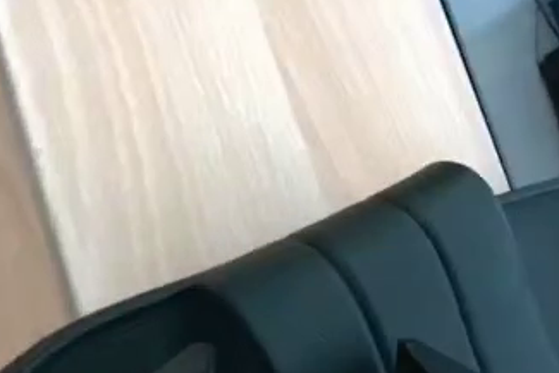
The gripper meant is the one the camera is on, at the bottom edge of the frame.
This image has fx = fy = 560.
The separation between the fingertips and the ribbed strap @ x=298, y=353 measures 0.3 cm.
